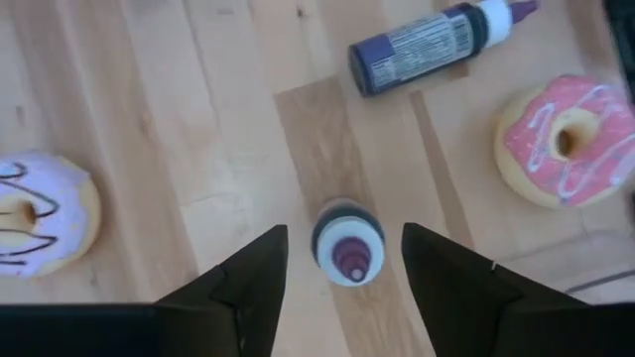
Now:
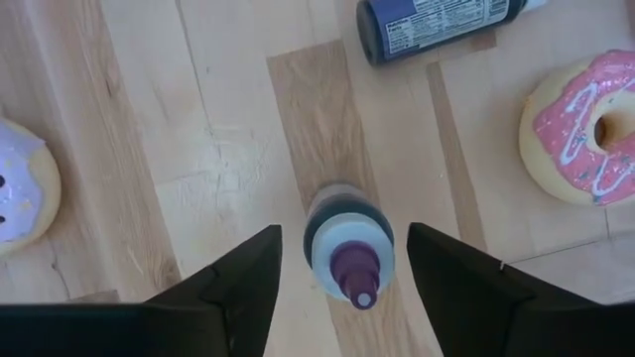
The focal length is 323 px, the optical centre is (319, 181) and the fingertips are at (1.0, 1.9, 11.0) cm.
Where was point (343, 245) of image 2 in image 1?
[345, 240]
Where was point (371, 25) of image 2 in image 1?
[359, 64]
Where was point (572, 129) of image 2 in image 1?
[535, 142]
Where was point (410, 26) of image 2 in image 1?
[391, 64]
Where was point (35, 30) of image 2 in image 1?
[82, 81]
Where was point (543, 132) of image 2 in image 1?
[512, 145]
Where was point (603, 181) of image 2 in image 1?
[568, 185]
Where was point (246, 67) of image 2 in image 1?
[256, 103]
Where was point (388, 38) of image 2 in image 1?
[374, 74]
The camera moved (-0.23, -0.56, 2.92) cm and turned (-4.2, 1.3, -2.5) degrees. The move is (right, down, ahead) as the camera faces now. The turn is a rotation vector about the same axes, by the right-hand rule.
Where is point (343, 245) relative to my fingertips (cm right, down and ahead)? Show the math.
Match in image 1: (345, 240)
Lens distortion: small
Without the rotation = (345, 240) rotated by (4.2, -1.3, 2.5) degrees = (335, 217)
Disparity in y = 217 - 245 = -28 px
Pixels from centre = 217 - 181 = 36 px
Depth = (focal length * move down - pixels from centre * move ahead) / disparity = (323 * (-0.56) - 36 * 2.92) / (-28) = (-180.88 - 105.12) / (-28) = -286 / (-28) = 10.2 cm
Right of the camera = (x - centre x) * depth / focal length = (343 - 319) * 10.2 / 323 = 0.8 cm
Down from the camera = (y - centre y) * depth / focal length = (245 - 181) * 10.2 / 323 = 2.0 cm
From the fingertips = (right, down, depth) - fingertips = (0.8, 2.0, 10.2) - (1.0, 1.9, 11.0) = (-0.2, 0.1, -0.8) cm
Is that point where the fingertips would close? yes
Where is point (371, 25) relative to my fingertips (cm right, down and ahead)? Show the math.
Match in image 1: (359, 64)
Lens distortion: small
Without the rotation = (359, 64) rotated by (4.2, -1.3, 2.5) degrees = (358, 39)
Disparity in y = 39 - 25 = 14 px
Pixels from centre = 39 - 181 = -142 px
Depth = (focal length * move down - pixels from centre * move ahead) / disparity = (323 * (-0.56) - (-142) * 2.92) / 14 = (-180.88 - (-414.64)) / 14 = 233.76 / 14 = 16.7 cm
Right of the camera = (x - centre x) * depth / focal length = (371 - 319) * 16.7 / 323 = 2.7 cm
Down from the camera = (y - centre y) * depth / focal length = (25 - 181) * 16.7 / 323 = -8.1 cm
From the fingertips = (right, down, depth) - fingertips = (2.7, -8.1, 16.7) - (1.0, 1.9, 11.0) = (1.7, -10.0, 5.7) cm
Is that point where the fingertips would close? no
